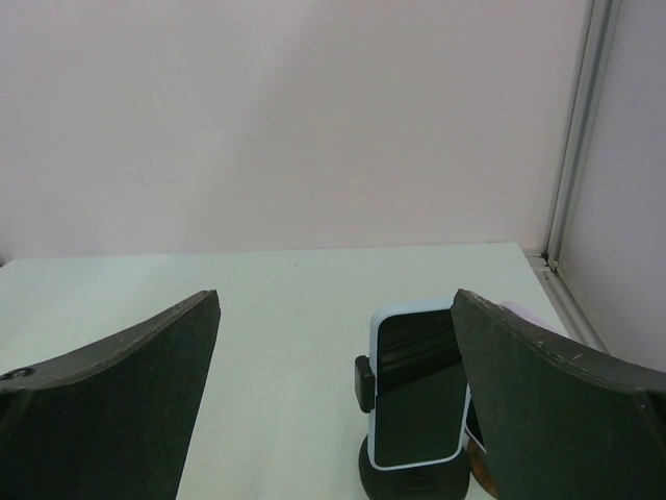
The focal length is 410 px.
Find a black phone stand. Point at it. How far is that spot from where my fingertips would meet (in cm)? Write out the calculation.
Where the fingertips would meet: at (331, 295), depth ≈ 14.9 cm
Black phone stand: at (440, 481), depth ≈ 39.3 cm
Ahead = object depth - fingertip depth = 39.3 - 14.9 = 24.4 cm
Right of the fingertips ≈ 10.4 cm
Down from the fingertips ≈ 21.1 cm
Straight-line distance = √(ahead² + right² + down²) = √(24.4² + 10.4² + 21.1²) = 33.9 cm
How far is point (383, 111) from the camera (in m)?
0.680
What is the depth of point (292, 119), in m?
0.701
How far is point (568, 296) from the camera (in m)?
0.672
